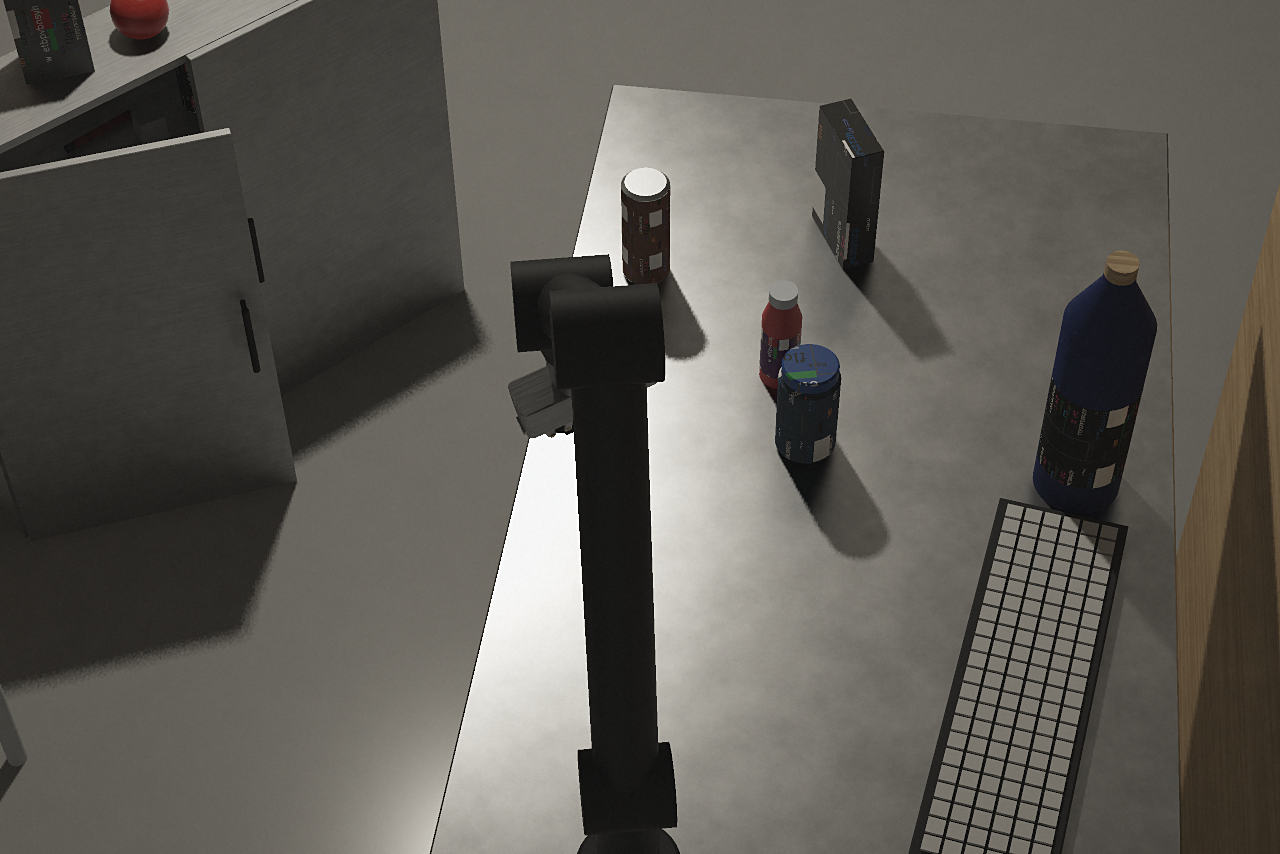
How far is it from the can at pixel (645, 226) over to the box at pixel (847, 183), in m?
Roughly 0.22 m in a straight line.

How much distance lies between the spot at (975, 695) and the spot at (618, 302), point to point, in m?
I get 0.70 m.

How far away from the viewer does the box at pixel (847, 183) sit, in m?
Depth: 2.39 m.

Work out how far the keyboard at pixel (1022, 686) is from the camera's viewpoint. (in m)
Somewhere near 2.08 m.

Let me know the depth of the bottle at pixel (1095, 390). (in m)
2.11 m or so.

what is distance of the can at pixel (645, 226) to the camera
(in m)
About 2.39 m.

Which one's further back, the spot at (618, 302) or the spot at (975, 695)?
The spot at (975, 695) sits farther back.

